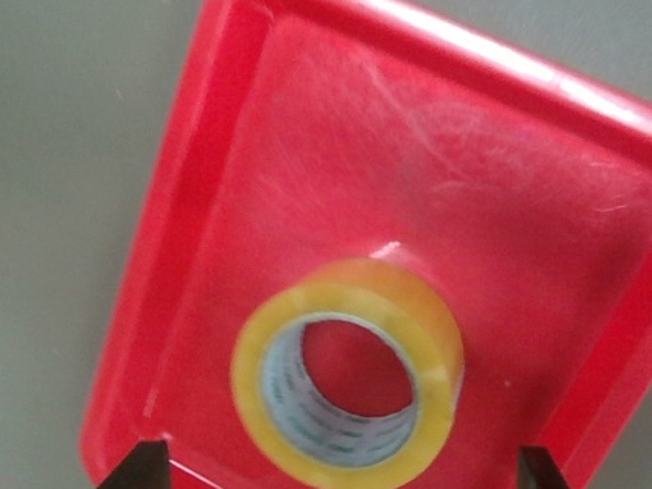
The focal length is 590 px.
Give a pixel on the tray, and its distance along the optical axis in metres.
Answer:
[506, 182], 0.283 metres

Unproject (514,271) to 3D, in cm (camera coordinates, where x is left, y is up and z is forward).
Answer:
(-9.6, -1.4, 29.2)

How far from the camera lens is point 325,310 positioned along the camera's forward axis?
10.84 inches

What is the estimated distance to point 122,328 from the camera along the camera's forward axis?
345 millimetres

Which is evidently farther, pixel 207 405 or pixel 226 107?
pixel 207 405

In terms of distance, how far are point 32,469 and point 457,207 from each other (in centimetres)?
35.5

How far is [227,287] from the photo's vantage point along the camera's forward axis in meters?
0.35

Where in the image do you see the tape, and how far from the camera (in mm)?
(424, 323), 266 mm

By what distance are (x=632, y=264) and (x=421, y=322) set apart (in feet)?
0.35

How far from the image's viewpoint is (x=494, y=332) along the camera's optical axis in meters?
0.30

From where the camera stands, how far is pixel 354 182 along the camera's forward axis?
12.21 inches

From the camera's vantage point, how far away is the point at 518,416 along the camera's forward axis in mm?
309

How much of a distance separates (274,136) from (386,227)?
3.03 inches

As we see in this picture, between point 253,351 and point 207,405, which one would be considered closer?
point 253,351

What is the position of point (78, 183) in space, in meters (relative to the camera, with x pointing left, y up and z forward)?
(0.148, 0.037, 0.370)

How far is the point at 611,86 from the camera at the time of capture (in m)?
0.26

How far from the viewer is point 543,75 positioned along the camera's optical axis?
0.24 metres

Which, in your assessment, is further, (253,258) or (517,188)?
(253,258)

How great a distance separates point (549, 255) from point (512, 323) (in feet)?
0.14
